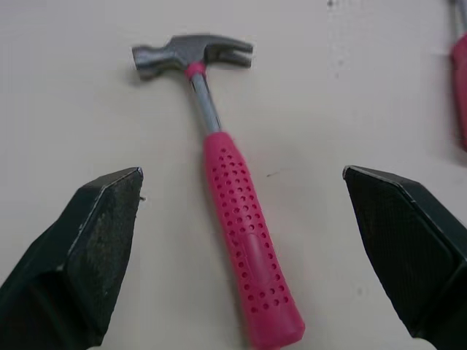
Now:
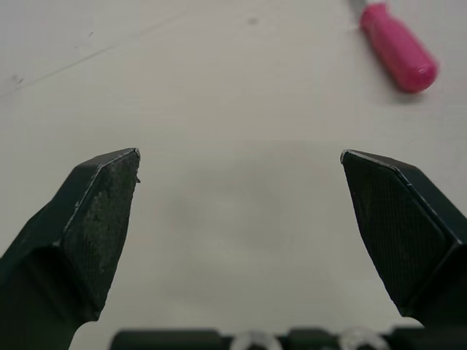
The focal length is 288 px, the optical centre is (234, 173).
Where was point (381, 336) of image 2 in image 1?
on the gripper
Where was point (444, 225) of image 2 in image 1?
on the gripper
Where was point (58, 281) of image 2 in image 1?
on the gripper
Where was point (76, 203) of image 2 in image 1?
on the gripper
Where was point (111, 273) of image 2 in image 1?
on the gripper
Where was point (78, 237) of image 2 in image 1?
on the gripper
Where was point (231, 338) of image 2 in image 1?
on the gripper
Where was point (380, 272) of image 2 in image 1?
on the gripper
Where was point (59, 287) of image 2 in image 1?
on the gripper
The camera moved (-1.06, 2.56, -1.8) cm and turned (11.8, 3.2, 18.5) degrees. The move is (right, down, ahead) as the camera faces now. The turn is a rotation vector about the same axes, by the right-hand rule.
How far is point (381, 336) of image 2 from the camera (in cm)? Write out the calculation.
Match in image 1: it moves with the camera, so can't triangulate
Estimated depth ≈ 5.2 cm
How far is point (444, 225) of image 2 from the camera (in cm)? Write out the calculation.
Match in image 1: it moves with the camera, so can't triangulate
Estimated depth ≈ 5.7 cm
